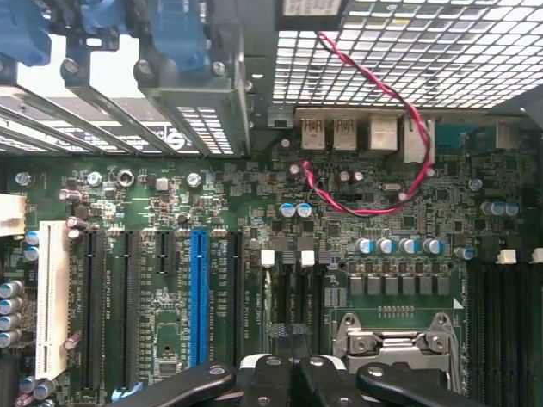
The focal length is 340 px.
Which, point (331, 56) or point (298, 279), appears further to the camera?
point (298, 279)

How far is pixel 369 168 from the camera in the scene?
0.674 ft

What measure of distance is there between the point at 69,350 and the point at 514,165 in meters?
0.291

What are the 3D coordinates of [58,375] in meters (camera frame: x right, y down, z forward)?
(-0.124, 0.100, 0.194)

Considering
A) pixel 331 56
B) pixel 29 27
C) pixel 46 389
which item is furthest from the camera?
pixel 46 389

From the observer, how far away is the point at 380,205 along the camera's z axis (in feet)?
0.671

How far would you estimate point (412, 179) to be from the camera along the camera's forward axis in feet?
0.676

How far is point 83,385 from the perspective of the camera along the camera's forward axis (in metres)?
0.184

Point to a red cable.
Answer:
[415,114]

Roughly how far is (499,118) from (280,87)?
0.125m

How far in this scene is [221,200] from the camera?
0.202 metres

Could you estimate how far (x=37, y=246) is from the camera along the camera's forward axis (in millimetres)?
191

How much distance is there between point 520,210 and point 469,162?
43 mm

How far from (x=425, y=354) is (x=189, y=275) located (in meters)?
0.146

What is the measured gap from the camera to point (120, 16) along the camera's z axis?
86mm

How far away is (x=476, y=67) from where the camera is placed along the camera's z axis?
0.124 metres

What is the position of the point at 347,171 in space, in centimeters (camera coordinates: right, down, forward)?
(4.5, -1.9, 20.1)

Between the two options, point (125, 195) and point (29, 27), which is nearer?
point (29, 27)
